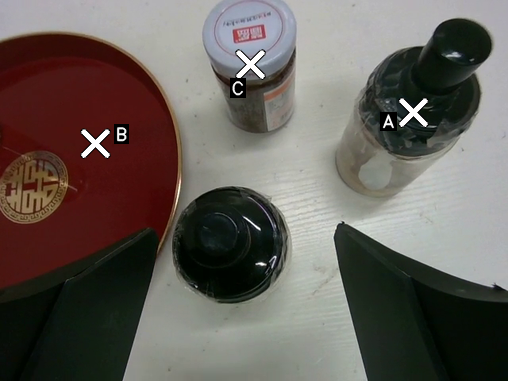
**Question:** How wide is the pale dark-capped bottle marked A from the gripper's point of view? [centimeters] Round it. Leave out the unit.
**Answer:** 6

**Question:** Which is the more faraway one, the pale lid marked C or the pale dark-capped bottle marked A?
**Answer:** pale lid

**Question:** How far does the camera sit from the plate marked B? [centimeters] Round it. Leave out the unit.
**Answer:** 29

